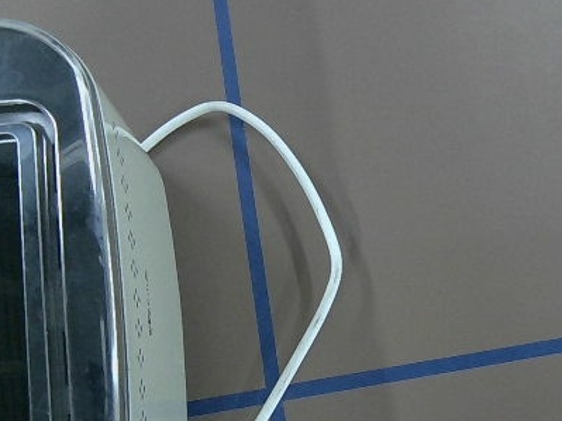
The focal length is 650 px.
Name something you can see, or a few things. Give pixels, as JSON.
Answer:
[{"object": "white cable", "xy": [335, 258]}]

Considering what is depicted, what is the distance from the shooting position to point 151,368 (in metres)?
0.319

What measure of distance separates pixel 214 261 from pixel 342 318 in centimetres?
9.6

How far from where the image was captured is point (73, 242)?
0.272m

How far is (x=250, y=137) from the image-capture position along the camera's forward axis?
0.471 meters

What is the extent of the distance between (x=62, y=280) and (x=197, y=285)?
0.606ft

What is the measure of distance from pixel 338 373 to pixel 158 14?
11.38 inches

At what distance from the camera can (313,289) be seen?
44.8 centimetres

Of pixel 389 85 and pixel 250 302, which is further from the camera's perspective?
pixel 389 85

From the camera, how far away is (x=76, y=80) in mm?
287

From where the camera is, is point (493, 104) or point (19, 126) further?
point (493, 104)

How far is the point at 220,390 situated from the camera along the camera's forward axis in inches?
17.10

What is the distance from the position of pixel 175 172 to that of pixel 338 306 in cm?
14.7

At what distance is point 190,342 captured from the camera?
0.442m

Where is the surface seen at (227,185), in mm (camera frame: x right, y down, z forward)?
(-37, -18, 464)

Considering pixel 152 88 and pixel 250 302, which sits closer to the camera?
pixel 250 302

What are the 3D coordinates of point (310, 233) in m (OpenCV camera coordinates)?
(0.021, 0.016, 0.456)

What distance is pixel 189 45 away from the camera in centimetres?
48.7
